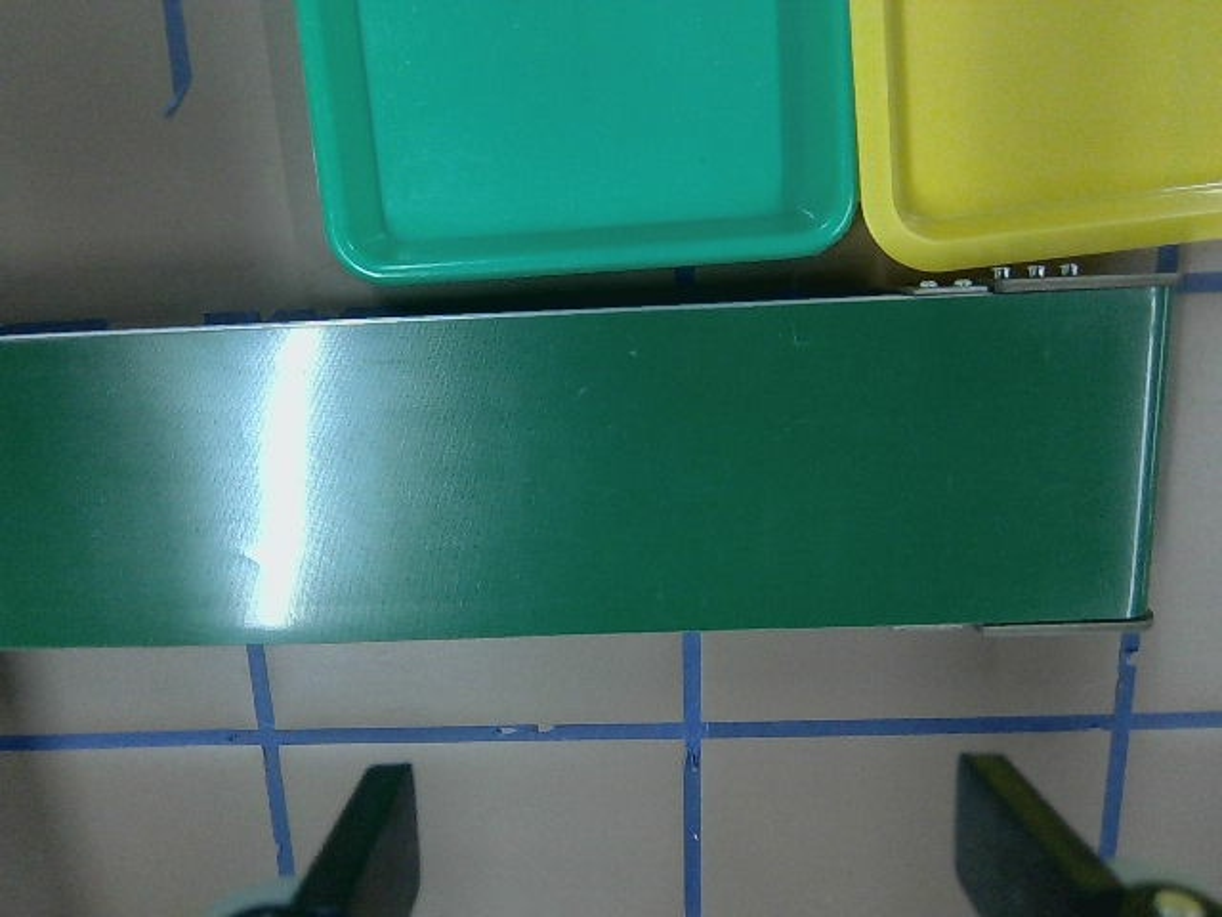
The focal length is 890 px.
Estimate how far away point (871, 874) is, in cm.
52.1
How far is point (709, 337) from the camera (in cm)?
38.4
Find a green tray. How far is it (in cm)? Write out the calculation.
Pixel: (531, 138)
Opposite edges: (316, 141), (854, 141)
Apparent span = 854 - 316 = 538 px
Actual span: about 25.0 cm
Distance = focal length * actual span / apparent span = 890 * 25.0 / 538 = 41.4 cm
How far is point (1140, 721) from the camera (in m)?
0.493
